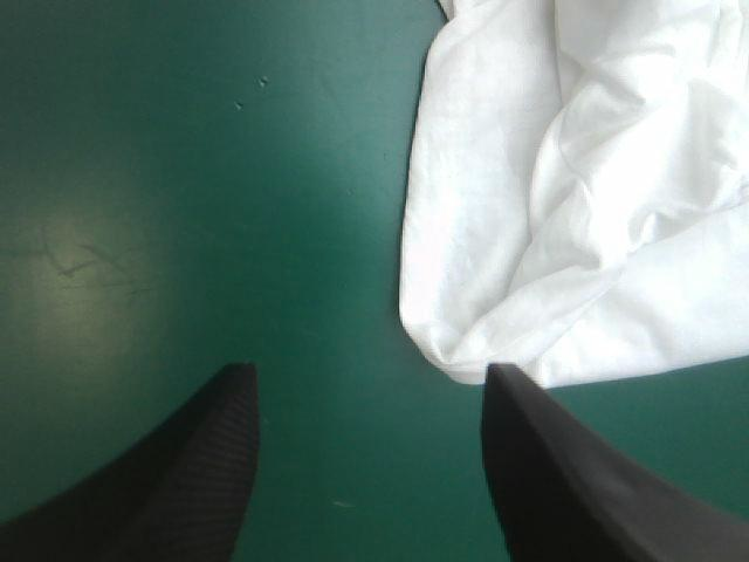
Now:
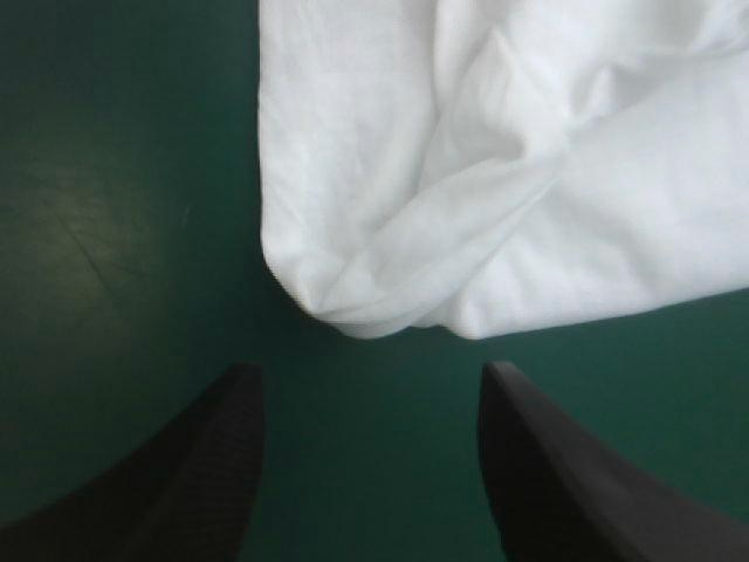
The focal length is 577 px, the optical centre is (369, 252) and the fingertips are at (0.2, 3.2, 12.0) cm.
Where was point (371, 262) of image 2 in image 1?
[486, 330]
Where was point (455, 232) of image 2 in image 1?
[547, 313]
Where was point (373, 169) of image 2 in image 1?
[480, 264]
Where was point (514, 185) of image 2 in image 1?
[590, 284]
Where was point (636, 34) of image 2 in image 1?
[672, 194]
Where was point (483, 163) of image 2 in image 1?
[570, 268]
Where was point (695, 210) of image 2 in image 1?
[699, 303]
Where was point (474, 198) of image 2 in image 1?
[562, 291]
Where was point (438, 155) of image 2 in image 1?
[532, 259]
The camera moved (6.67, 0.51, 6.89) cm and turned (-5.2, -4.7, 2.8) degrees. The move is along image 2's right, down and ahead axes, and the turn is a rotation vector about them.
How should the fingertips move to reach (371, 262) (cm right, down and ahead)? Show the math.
Same point in image 1: (486, 330)
Lens distortion: small
With the camera's turn undone = (486, 330) rotated by (5.2, 4.7, -2.8) degrees = (538, 271)
Parallax in x = 538 - 371 = 167 px
Pixels from centre = 538 - 369 = 169 px
Depth = (focal length * move right - pixels from centre * move ahead) / parallax = (577 * 6.67 - 169 * 6.89) / 167 = (3848.59 - 1164.41) / 167 = 2684.18 / 167 = 16.1 cm
Right of the camera = (x - centre x) * depth / focal length = (371 - 369) * 16.1 / 577 = 0.1 cm
Down from the camera = (y - centre y) * depth / focal length = (262 - 252) * 16.1 / 577 = 0.3 cm
From the fingertips = (right, down, depth) - fingertips = (0.1, 0.3, 16.1) - (0.2, 3.2, 12.0) = (-0.1, -2.9, 4.1) cm
Between the fingers? no
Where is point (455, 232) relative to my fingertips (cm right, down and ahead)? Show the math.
Same point in image 1: (547, 313)
Lens distortion: small
With the camera's turn undone = (547, 313) rotated by (5.2, 4.7, -2.8) degrees = (601, 251)
Parallax in x = 601 - 455 = 146 px
Pixels from centre = 601 - 369 = 232 px
Depth = (focal length * move right - pixels from centre * move ahead) / parallax = (577 * 6.67 - 232 * 6.89) / 146 = (3848.59 - 1598.48) / 146 = 2250.11 / 146 = 15.4 cm
Right of the camera = (x - centre x) * depth / focal length = (455 - 369) * 15.4 / 577 = 2.3 cm
Down from the camera = (y - centre y) * depth / focal length = (232 - 252) * 15.4 / 577 = -0.5 cm
From the fingertips = (right, down, depth) - fingertips = (2.3, -0.5, 15.4) - (0.2, 3.2, 12.0) = (2.1, -3.7, 3.4) cm
Between the fingers? no
